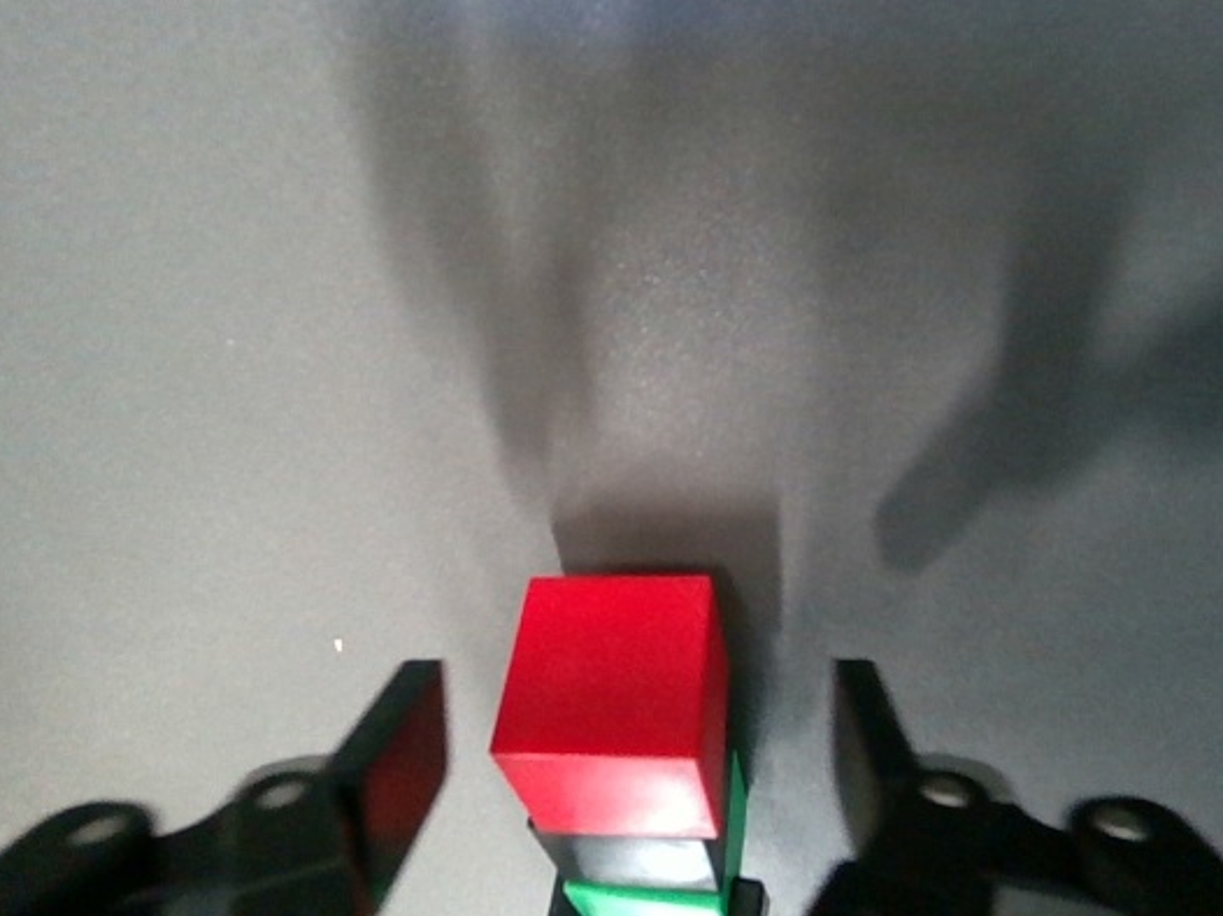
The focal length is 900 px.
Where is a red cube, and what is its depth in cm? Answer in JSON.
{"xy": [608, 745], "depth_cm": 14.6}
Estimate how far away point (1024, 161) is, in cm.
11.5
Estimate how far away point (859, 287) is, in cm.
13.0
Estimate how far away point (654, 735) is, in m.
0.147
